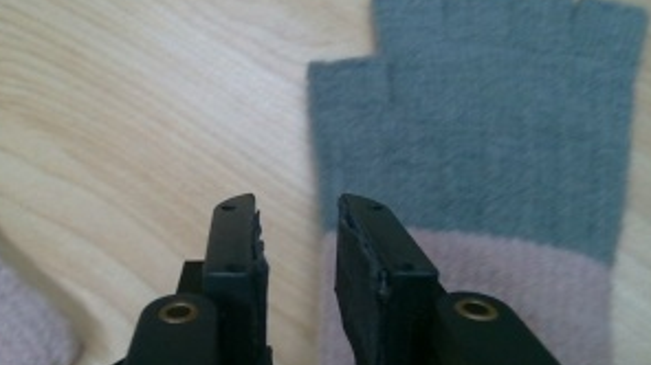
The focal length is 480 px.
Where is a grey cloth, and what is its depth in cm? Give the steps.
Pixel: (471, 122)
Endpoints: (311, 90), (627, 130)
Apparent span = sqrt((627 - 311)**2 + (130 - 90)**2) = 319 px
Physical span ~ 10.9 cm
Depth = focal length * physical span / apparent span = 480 * 10.9 / 319 = 16.4 cm
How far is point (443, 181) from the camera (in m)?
0.163
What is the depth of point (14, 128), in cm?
18.9
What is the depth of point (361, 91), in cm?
17.6
